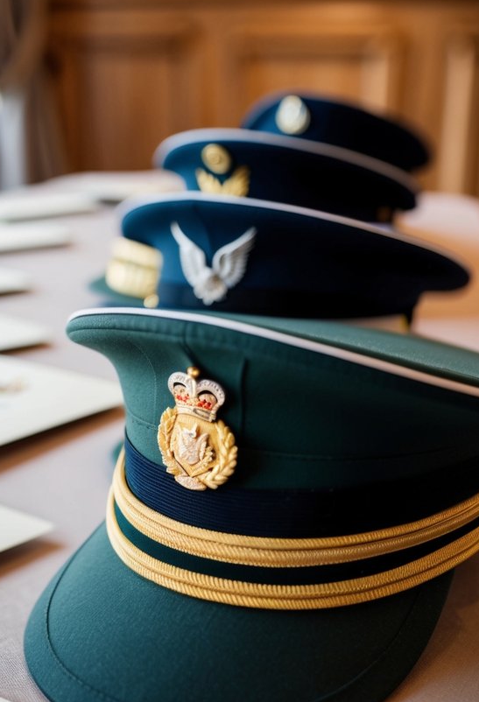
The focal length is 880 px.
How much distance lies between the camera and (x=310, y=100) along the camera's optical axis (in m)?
1.37

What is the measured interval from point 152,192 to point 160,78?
178cm

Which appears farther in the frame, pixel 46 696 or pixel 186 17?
pixel 186 17

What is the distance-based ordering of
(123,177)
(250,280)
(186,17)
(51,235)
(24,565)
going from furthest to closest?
(186,17)
(123,177)
(51,235)
(250,280)
(24,565)

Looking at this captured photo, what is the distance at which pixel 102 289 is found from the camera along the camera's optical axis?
4.05 ft

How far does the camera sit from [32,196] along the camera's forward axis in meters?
1.94

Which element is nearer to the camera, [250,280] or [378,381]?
[378,381]

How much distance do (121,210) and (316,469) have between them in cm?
62

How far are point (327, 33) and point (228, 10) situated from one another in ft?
1.27

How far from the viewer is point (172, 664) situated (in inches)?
18.4

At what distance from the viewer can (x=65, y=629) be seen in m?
0.51

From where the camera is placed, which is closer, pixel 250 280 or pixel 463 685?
pixel 463 685

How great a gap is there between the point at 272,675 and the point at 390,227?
769 millimetres

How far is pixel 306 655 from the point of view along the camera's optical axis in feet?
1.55

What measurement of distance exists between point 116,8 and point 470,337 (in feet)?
8.93

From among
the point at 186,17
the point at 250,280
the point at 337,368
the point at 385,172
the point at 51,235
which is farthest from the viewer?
the point at 186,17

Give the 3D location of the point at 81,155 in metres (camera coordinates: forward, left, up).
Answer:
(3.64, 0.66, 0.82)

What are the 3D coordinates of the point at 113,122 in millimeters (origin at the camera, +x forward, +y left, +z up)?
(3536, 513, 928)

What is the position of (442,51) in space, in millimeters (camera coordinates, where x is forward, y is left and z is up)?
(3228, -745, 1101)

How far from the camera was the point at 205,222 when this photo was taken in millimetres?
816

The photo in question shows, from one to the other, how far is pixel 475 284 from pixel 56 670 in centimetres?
110

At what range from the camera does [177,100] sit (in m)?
3.46

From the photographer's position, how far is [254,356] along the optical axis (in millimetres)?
462
